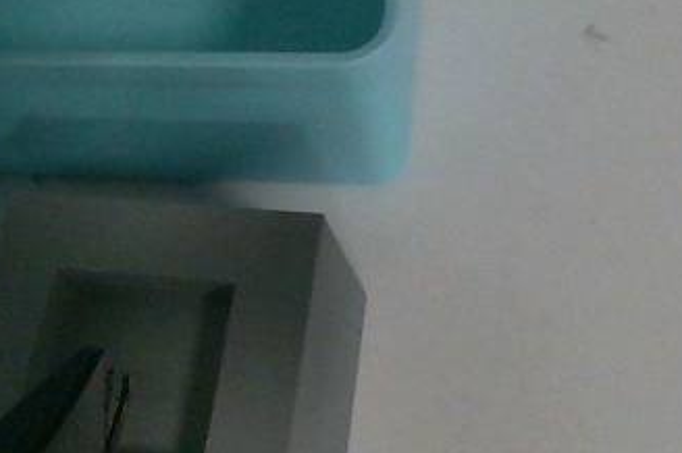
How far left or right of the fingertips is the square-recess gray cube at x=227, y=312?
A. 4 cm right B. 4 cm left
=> B
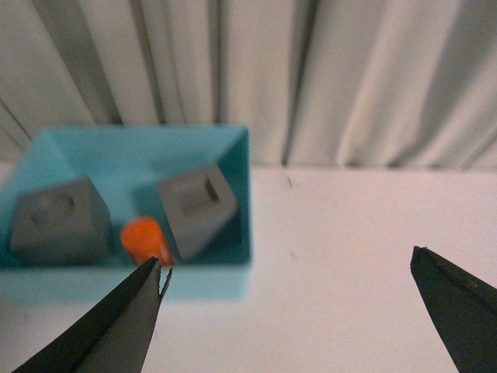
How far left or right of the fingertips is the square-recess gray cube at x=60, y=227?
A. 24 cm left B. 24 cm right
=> A
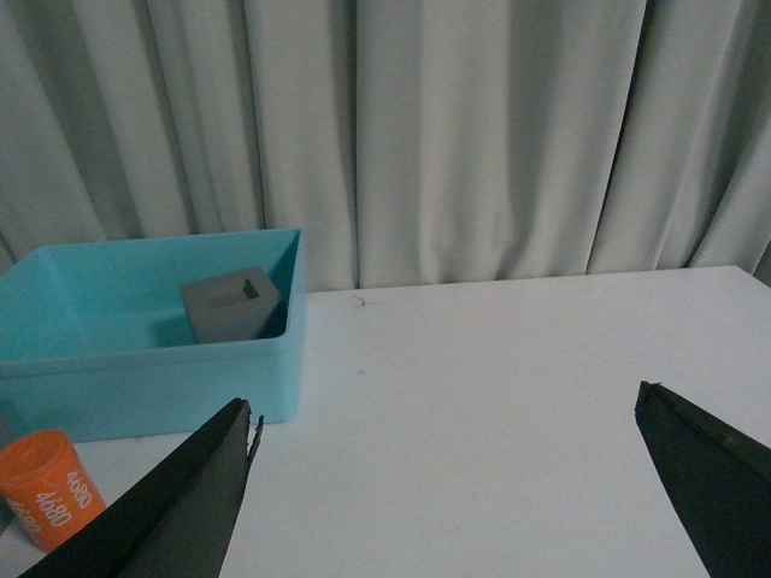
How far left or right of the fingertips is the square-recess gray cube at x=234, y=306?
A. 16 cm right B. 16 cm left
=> B
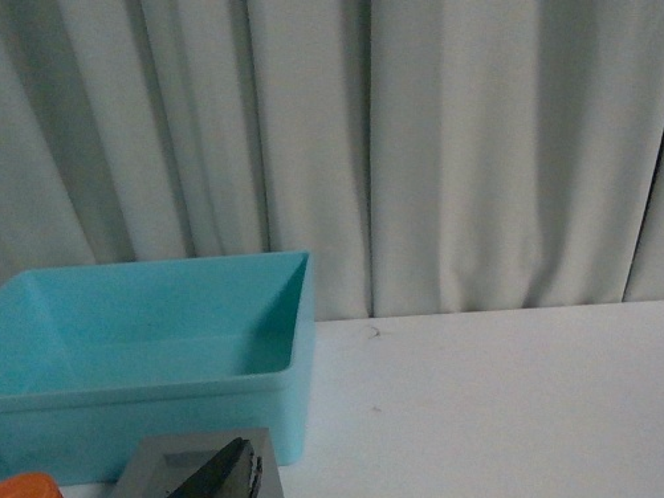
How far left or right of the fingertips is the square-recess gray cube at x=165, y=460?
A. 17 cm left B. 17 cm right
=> A
